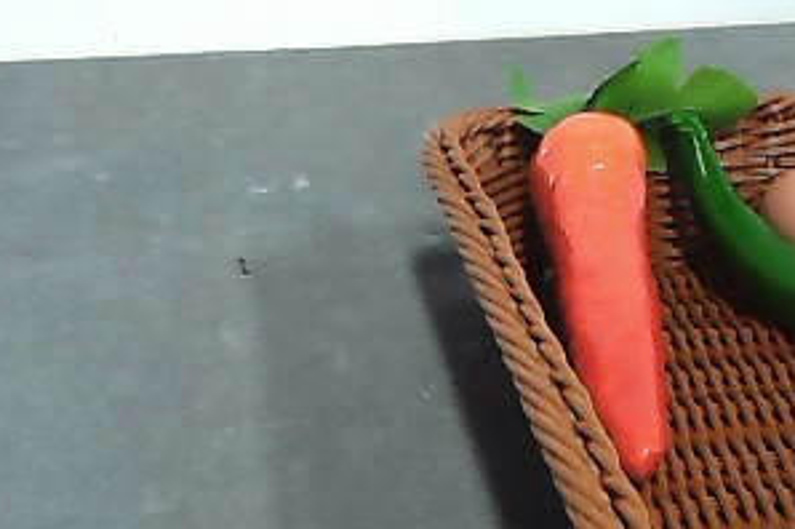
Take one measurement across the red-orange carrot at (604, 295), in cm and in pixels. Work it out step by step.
Physical size ≈ 2.9 cm
Edge pixels: (559, 300), (655, 290)
Size in pixels = √((655 − 559)² + (300 − 290)²) = 97 px
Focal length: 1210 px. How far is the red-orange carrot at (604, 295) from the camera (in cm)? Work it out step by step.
Depth = focal length × physical size / size in pixels = 1210 × 2.9 / 97 = 36.2 cm
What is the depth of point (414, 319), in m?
0.442
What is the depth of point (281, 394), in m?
0.401
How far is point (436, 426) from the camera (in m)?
0.384
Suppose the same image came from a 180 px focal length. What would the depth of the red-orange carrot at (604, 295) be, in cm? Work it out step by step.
Depth = focal length × physical size / size in pixels = 180 × 2.9 / 97 = 5.4 cm
